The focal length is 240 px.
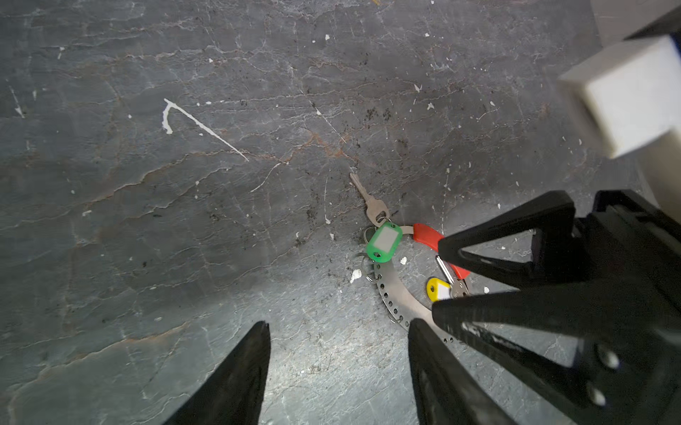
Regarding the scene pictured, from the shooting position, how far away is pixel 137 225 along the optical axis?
0.157m

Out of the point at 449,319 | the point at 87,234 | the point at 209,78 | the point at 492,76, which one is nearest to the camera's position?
the point at 449,319

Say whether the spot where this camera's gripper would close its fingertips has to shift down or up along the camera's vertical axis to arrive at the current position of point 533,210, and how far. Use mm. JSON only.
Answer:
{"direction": "up", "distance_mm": 46}

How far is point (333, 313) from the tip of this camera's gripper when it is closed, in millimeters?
108

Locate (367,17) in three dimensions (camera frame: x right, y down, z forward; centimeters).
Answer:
(3.1, -18.9, 26.2)

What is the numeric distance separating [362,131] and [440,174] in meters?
0.101

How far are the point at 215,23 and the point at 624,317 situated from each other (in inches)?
11.34

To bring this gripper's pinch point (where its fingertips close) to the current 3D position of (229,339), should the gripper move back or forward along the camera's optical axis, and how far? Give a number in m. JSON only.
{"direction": "forward", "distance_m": 0.072}

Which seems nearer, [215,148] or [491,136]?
[215,148]

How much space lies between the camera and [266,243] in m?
0.185

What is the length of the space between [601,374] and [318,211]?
0.174 metres

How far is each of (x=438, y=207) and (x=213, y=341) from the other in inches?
9.05

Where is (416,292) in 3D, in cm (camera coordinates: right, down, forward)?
(7.3, 8.2, 22.9)

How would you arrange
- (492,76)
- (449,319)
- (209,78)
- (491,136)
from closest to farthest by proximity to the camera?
(449,319) → (209,78) → (491,136) → (492,76)

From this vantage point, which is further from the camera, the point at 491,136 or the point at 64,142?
the point at 491,136

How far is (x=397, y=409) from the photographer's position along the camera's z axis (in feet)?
0.667

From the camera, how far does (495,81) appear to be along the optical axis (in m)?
0.332

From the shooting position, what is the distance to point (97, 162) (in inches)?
6.09

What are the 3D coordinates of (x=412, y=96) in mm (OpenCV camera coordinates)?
(81, -111, 268)

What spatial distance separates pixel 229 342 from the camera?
16.6cm

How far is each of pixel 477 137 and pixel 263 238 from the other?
27.7 cm

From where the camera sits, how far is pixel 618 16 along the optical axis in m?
0.510

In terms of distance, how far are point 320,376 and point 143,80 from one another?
24.4 cm

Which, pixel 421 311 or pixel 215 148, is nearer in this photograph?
pixel 215 148

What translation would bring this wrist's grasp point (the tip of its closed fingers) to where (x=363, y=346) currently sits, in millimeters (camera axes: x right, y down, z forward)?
(20, 64, 107)

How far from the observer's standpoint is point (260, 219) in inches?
7.34

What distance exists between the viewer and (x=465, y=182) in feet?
0.911
